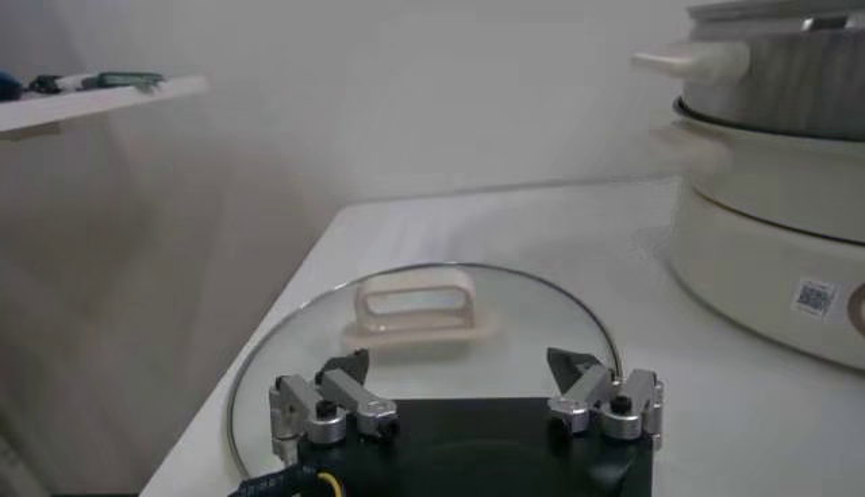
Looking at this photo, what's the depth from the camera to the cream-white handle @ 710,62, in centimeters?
About 27.4 centimeters from the camera.
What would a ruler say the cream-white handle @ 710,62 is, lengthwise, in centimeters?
around 8.0 centimeters
